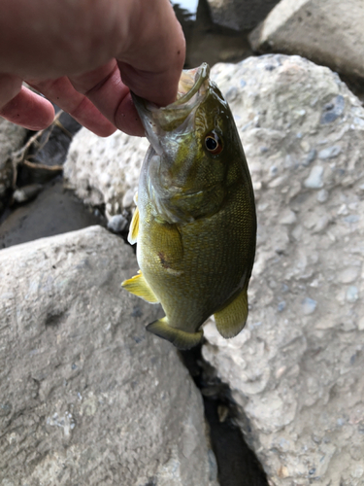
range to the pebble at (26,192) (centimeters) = 43.1
